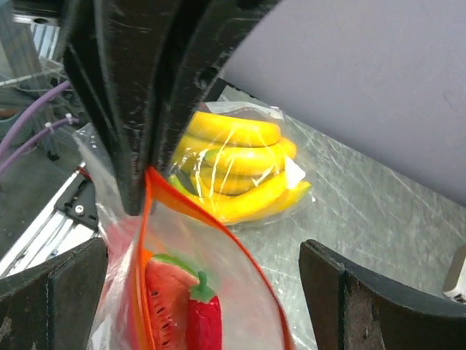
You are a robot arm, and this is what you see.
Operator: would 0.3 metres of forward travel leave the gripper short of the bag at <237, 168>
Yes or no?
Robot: no
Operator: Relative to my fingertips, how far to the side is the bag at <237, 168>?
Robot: right: 0.029 metres
